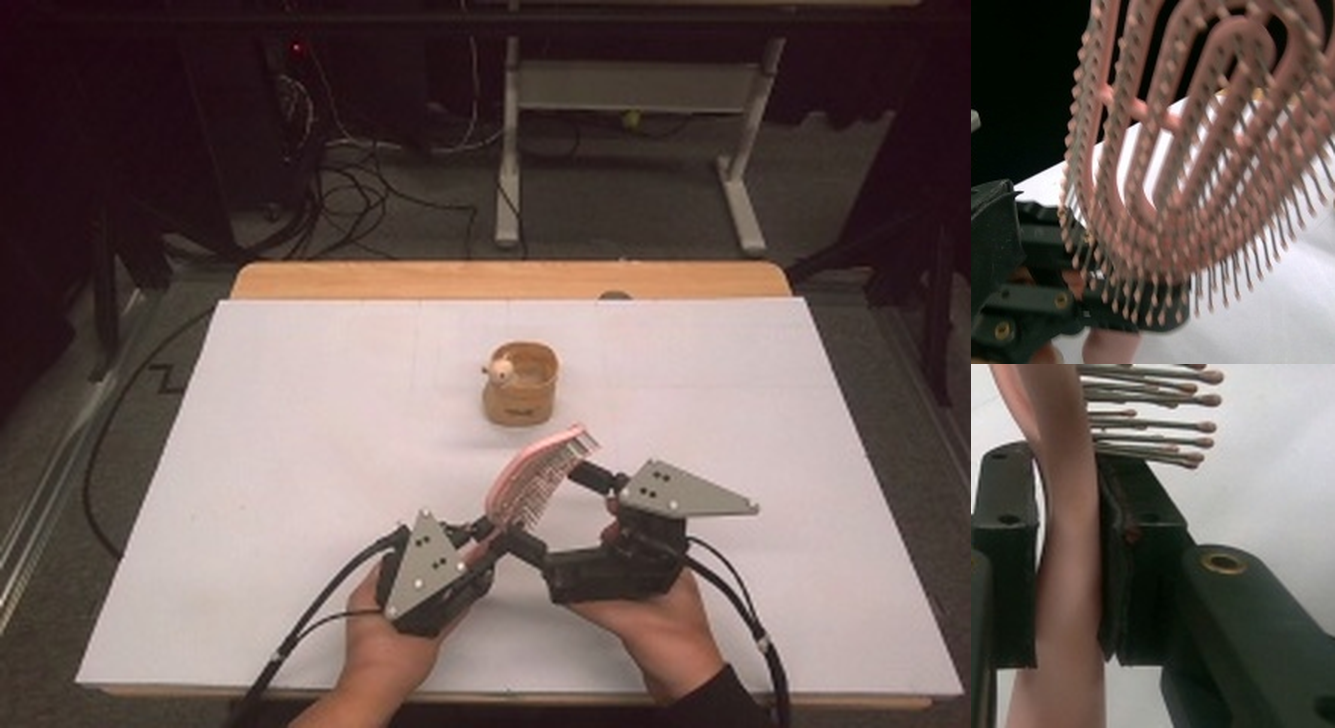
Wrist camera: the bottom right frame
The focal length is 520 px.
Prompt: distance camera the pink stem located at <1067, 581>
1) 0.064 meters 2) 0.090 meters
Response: 2) 0.090 meters

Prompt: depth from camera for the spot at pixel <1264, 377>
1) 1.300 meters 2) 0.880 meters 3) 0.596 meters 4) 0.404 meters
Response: 4) 0.404 meters

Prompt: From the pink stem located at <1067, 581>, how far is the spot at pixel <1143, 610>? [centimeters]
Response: 1.5 centimeters.

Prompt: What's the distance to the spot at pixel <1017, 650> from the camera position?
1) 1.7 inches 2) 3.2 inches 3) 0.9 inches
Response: 2) 3.2 inches

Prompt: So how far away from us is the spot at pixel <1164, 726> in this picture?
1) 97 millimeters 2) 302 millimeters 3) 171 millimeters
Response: 3) 171 millimeters

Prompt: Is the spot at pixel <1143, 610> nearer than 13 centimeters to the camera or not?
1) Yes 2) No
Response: 1) Yes

